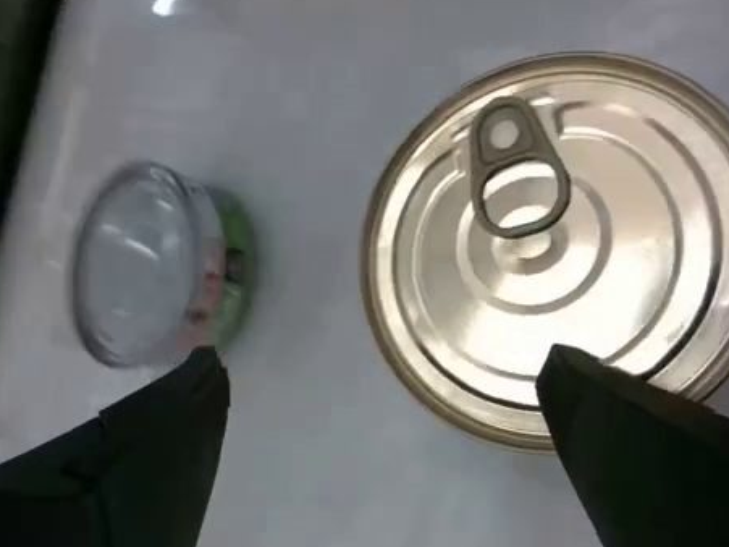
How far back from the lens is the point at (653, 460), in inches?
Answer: 2.9 in.
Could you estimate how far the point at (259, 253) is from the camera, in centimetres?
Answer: 20.4 cm.
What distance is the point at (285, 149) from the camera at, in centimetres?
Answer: 20.2 cm.
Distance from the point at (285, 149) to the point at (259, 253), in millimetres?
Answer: 41 mm.
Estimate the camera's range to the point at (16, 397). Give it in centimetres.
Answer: 28.7 cm.
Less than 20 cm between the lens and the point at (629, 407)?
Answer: Yes.
